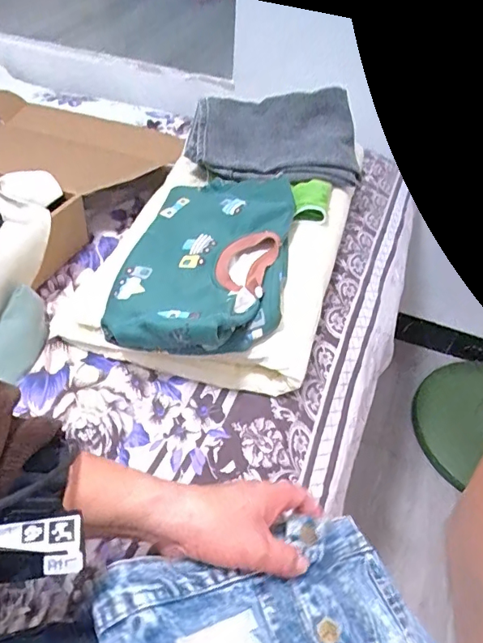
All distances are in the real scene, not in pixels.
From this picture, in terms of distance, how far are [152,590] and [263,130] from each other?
0.689 m

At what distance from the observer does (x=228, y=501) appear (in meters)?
0.372

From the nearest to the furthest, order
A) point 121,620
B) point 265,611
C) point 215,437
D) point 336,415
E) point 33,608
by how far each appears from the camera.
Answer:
point 121,620, point 265,611, point 33,608, point 215,437, point 336,415

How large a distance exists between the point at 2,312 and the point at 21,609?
0.328 metres

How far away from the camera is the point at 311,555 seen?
415 mm

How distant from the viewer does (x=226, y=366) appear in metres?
0.607

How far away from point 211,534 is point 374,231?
60.7 cm

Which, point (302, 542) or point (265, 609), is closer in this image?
point (265, 609)

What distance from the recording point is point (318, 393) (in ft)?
2.029

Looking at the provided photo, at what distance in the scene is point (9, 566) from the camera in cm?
29.5

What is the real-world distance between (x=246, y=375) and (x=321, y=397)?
9.7 cm

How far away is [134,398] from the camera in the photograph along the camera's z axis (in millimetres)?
603

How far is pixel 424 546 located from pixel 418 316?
0.558 meters

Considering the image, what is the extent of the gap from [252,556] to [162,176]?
660mm

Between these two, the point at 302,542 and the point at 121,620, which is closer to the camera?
the point at 121,620

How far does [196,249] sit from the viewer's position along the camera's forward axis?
24.77 inches

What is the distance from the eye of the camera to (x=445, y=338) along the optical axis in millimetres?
1344

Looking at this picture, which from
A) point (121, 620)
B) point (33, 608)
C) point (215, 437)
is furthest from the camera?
point (215, 437)

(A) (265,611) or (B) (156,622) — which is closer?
(B) (156,622)

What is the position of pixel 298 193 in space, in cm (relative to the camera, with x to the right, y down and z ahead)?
(8.3, -18.5, 73.9)

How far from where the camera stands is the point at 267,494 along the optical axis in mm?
400

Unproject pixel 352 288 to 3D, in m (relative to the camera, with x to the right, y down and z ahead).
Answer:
(0.159, -0.047, 0.724)

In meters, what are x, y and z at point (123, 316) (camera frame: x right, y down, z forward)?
(-0.132, -0.006, 0.570)
